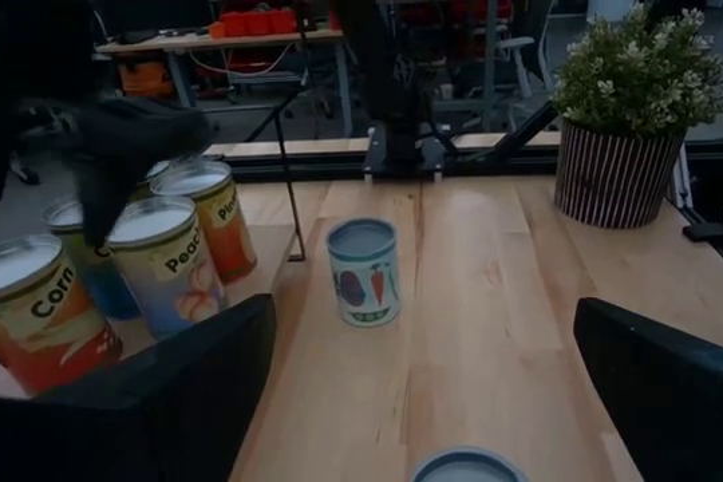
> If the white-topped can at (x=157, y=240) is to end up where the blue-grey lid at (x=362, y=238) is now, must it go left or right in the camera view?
right
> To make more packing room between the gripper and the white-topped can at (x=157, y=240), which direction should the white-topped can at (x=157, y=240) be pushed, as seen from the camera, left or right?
left
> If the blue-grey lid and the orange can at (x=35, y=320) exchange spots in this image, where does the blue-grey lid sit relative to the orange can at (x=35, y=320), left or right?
left
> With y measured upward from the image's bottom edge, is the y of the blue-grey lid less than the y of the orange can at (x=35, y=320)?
no
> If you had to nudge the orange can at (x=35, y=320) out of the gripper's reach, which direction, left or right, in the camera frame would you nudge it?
left
